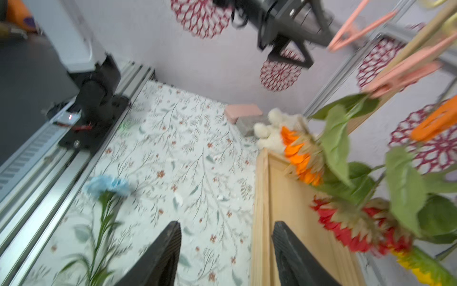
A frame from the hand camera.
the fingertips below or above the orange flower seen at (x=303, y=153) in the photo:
below
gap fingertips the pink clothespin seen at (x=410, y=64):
24.6 centimeters
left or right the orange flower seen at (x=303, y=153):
right
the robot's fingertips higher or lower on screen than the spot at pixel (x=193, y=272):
higher
